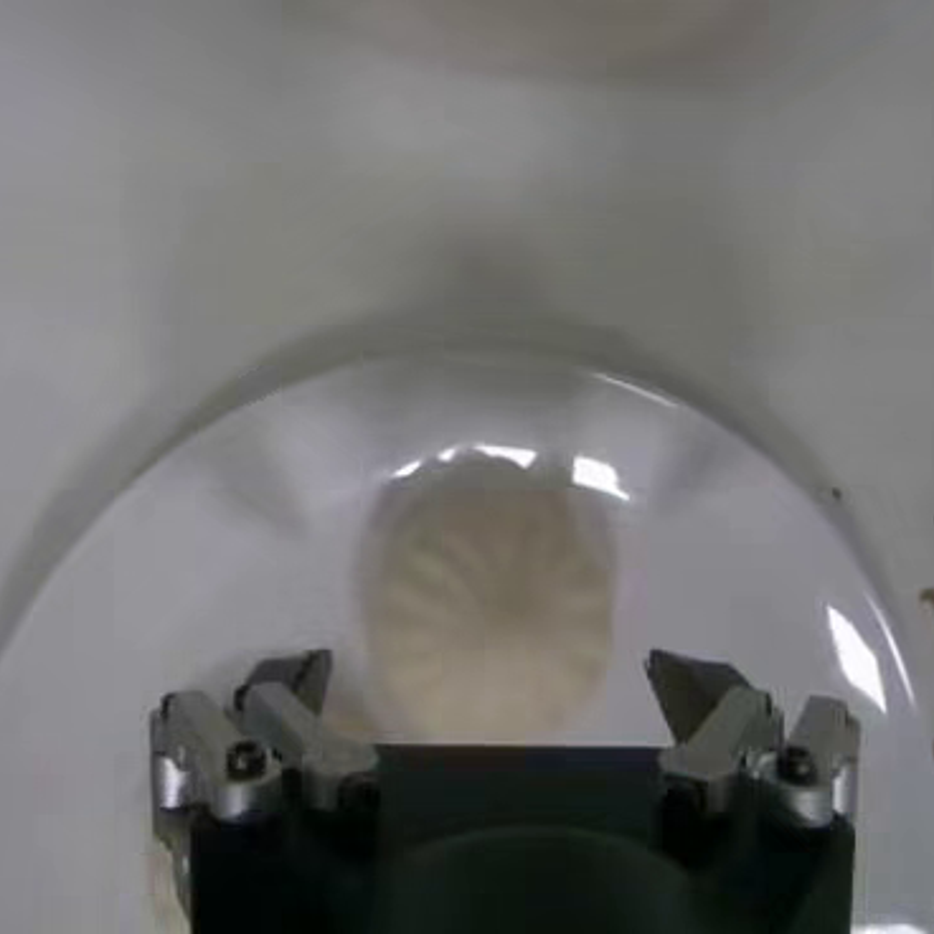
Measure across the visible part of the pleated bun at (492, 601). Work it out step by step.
Actual span ≈ 8.3 cm
Endpoints: (366, 601), (612, 601)
Apparent span = 612 - 366 = 246 px
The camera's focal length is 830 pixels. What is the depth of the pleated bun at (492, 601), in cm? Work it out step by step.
Depth = focal length × actual span / apparent span = 830 × 8.3 / 246 = 28.0 cm
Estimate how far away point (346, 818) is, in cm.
14.3
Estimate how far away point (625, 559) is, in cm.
28.1
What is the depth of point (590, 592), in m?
0.281
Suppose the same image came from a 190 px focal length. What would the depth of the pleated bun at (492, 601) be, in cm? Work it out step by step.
Depth = focal length × actual span / apparent span = 190 × 8.3 / 246 = 6.4 cm
